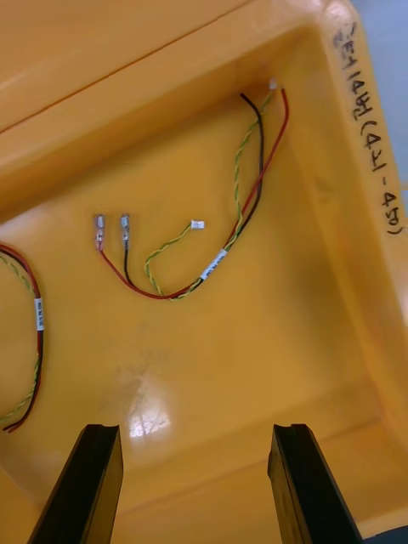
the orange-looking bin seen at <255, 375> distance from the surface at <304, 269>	89 millimeters
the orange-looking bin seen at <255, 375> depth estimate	255 millimeters
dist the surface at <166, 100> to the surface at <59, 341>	176 millimeters
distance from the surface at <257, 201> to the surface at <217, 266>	50 millimeters
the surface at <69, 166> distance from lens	180 millimeters
